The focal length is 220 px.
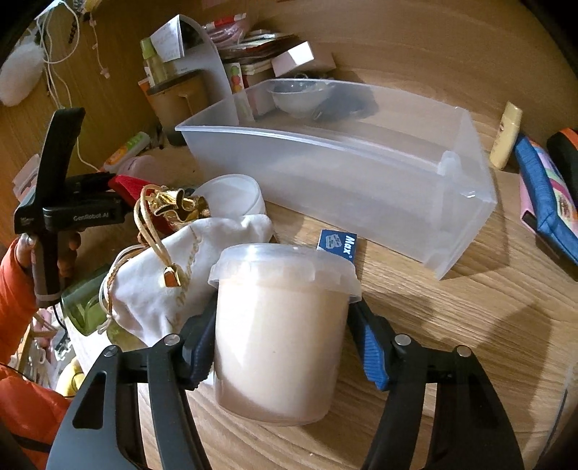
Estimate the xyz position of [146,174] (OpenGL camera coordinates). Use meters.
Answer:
(-0.135, 0.064, -0.181)

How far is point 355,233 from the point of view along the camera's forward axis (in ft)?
0.537

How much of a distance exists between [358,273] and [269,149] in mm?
104

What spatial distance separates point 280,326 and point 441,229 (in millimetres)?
104

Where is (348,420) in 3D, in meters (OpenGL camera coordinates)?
(0.034, -0.098, -0.089)

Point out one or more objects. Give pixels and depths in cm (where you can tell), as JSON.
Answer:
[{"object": "blue zip case", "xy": [545, 198]}, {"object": "bin", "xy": [361, 173], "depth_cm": 11.6}, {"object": "white drawstring bag", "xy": [173, 275], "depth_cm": 10.2}, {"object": "small clear bowl", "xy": [299, 95]}, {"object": "cream-yellow tube", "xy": [505, 136]}]

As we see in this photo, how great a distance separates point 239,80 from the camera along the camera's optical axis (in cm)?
26.6

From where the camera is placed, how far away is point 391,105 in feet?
0.632

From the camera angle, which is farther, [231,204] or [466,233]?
[231,204]

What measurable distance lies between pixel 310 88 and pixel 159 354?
29.6 centimetres

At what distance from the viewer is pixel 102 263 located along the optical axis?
0.614 feet

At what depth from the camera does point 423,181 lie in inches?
3.64

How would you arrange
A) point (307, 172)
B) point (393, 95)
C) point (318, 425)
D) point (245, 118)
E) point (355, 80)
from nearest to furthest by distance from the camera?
point (318, 425), point (307, 172), point (393, 95), point (245, 118), point (355, 80)

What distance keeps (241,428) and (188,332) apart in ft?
0.240

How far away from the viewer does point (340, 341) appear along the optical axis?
8.2 centimetres

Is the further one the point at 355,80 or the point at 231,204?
the point at 355,80

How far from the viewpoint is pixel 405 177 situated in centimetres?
9.8

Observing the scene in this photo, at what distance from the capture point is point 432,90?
0.716ft
